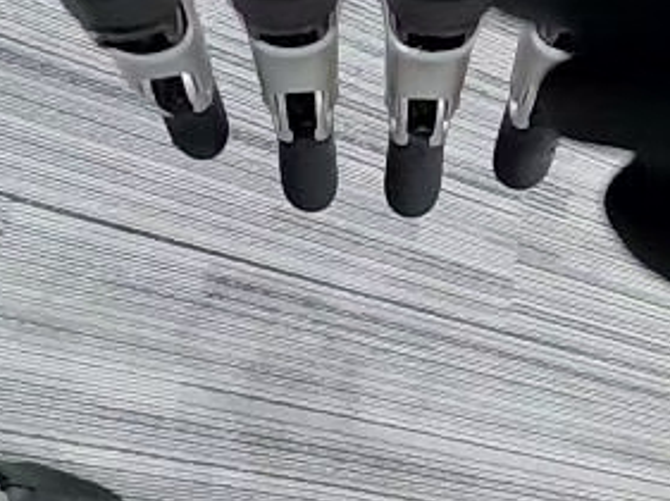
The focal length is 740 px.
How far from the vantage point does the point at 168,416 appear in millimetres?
559

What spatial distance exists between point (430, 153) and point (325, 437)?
1.515ft

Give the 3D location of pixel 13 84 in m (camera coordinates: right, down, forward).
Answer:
(-0.228, -0.117, 0.554)

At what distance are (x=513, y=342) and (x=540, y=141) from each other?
0.543m

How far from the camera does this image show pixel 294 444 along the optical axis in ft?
1.940

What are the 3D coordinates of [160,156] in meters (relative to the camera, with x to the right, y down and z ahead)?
(-0.131, -0.071, 0.581)

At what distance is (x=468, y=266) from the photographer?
67.1cm

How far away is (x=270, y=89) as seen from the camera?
145 millimetres

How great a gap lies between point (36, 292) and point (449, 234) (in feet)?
1.120

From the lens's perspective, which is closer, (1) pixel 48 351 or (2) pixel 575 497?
(1) pixel 48 351

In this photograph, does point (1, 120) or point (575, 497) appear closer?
point (1, 120)

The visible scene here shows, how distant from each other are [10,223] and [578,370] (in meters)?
0.512

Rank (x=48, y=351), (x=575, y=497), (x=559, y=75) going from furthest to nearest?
(x=575, y=497) → (x=48, y=351) → (x=559, y=75)

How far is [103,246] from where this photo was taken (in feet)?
1.833

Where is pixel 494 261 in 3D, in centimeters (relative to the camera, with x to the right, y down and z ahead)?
(14.9, 1.0, 68.3)

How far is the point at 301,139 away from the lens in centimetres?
16.4

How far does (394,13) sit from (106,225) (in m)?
0.478

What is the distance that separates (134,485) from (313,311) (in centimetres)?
18.8

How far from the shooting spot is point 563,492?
0.685 meters

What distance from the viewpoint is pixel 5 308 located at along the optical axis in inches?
20.94

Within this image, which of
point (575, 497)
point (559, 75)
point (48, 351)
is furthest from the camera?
point (575, 497)

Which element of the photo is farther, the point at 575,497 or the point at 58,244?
the point at 575,497

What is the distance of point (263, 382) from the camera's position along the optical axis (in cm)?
58.8
